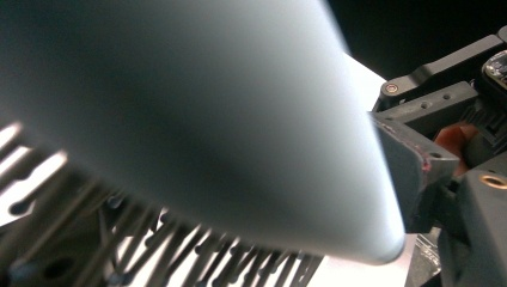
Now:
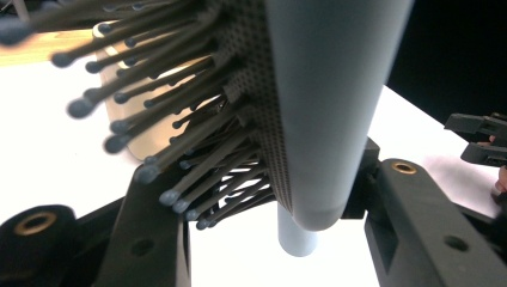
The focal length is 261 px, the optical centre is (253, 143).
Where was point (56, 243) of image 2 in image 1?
on the gripper
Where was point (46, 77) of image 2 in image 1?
out of view
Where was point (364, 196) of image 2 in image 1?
on the gripper
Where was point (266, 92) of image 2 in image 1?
moved
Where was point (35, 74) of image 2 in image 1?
out of view
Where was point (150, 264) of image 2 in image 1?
on the gripper
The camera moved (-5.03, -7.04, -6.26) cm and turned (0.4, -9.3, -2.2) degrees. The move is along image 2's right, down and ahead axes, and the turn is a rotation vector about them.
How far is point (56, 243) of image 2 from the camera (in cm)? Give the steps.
Match in image 1: it moves with the camera, so can't triangulate
Depth ≈ 5.5 cm
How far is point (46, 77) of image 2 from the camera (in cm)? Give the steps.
Match in image 1: out of view, so can't triangulate
Depth ≈ 29.8 cm
